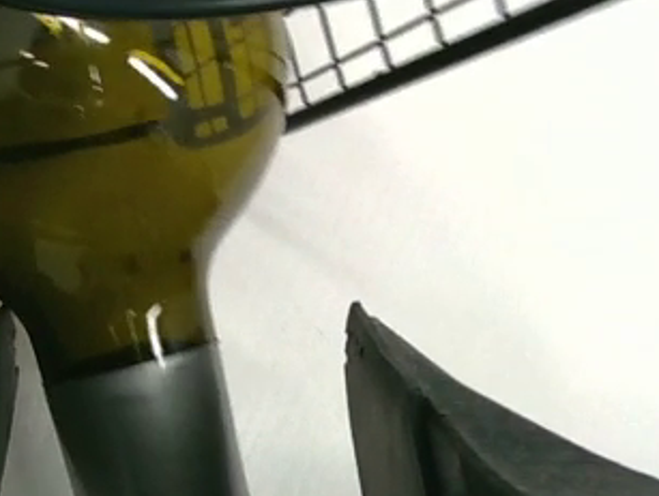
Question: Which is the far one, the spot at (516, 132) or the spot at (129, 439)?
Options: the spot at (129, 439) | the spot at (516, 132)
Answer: the spot at (516, 132)

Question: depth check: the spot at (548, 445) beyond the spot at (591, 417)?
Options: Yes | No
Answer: No

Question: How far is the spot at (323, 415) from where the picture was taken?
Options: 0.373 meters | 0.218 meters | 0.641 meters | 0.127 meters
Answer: 0.218 meters

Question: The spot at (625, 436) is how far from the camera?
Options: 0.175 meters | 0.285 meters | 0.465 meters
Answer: 0.285 meters

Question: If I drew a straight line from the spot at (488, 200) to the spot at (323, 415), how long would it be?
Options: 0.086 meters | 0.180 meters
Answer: 0.086 meters

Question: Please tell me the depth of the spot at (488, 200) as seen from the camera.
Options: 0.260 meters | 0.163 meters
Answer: 0.260 meters

